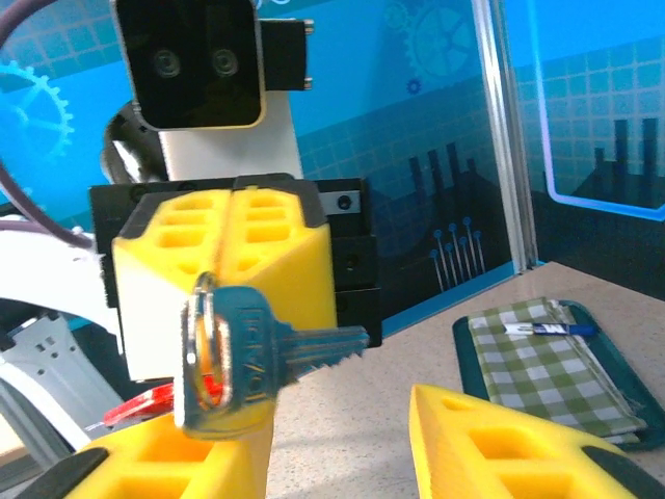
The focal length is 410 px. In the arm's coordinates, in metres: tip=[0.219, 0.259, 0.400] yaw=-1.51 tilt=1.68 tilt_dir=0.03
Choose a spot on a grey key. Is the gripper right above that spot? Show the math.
Grey key: pixel (260, 351)
Going straight down, the gripper lands at: (340, 404)
Error right in the picture ≈ -0.007 m
Error up in the picture ≈ -0.015 m, ignoring height (the point only appears above the landing spot because of the viewpoint)
Picture right, in the arm's axes = (cos(yaw), sin(yaw)) = (cos(-1.51), sin(-1.51)) = (0.061, -0.998)
Picture up, in the arm's axes = (-sin(yaw), cos(yaw)) = (0.998, 0.061)
Move = error right * picture right + error up * picture up = -0.007 * (0.061, -0.998) + (-0.015) * (0.998, 0.061) = (-0.015, 0.006) m
Target = tip + move = (0.219, 0.259) + (-0.015, 0.006) = (0.204, 0.265) m
Distance to move = sqrt((-0.015)^2 + 0.006^2) = 0.016 m
Lined up (within 0.02 m)? 0.016 < 0.02, so yes
